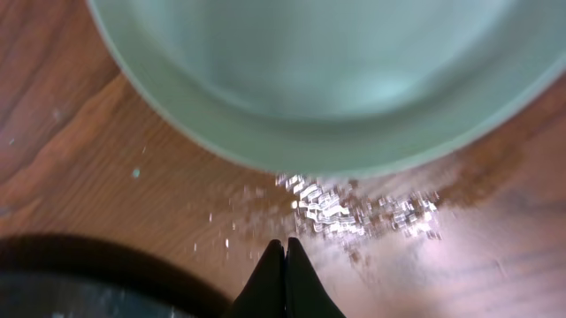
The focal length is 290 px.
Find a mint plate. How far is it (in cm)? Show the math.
Location: (327, 79)
Edges: (137, 89), (543, 89)
Size in the image = 543 - 137 = 406 px
Actual size: about 20.1 cm
Distance from the camera = focal length * actual size / size in the image = 290 * 20.1 / 406 = 14.4 cm
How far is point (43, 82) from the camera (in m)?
0.171
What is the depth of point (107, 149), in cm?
18.3
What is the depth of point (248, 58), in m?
0.147
